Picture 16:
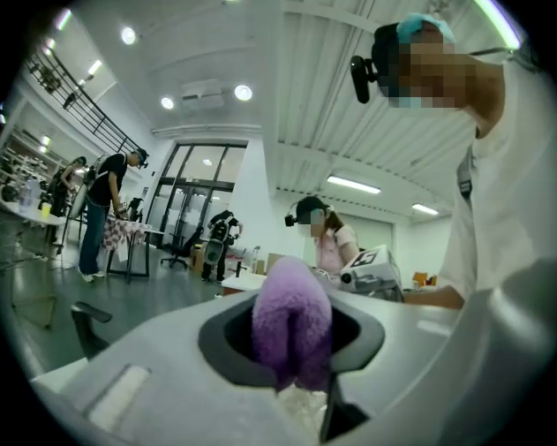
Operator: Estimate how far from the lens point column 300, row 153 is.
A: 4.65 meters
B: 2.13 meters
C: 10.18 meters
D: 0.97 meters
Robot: B: 2.13 meters
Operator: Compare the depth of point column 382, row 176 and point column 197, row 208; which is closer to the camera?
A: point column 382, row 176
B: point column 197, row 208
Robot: A: point column 382, row 176
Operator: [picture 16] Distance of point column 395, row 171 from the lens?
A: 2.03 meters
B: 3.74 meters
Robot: A: 2.03 meters
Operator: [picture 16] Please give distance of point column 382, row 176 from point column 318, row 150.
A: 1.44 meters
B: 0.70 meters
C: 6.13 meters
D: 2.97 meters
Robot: A: 1.44 meters
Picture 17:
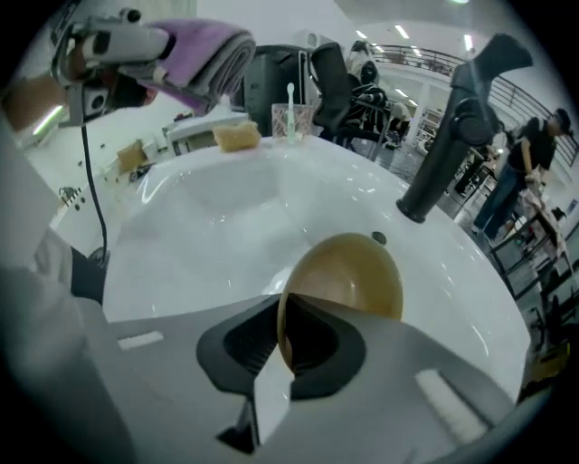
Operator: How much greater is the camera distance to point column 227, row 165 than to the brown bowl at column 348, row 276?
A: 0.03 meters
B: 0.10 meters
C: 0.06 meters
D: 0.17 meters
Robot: B: 0.10 meters
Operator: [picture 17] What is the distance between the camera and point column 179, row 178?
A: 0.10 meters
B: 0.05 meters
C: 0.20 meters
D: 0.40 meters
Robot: C: 0.20 meters
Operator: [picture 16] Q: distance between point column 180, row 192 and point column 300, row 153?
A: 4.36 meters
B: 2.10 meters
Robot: A: 4.36 meters
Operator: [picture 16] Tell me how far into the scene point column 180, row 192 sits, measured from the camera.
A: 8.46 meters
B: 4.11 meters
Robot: B: 4.11 meters
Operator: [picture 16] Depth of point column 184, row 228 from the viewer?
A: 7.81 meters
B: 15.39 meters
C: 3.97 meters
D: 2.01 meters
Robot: C: 3.97 meters
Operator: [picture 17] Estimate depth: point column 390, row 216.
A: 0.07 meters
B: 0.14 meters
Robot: B: 0.14 meters
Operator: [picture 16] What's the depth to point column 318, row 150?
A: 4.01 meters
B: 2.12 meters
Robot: B: 2.12 meters
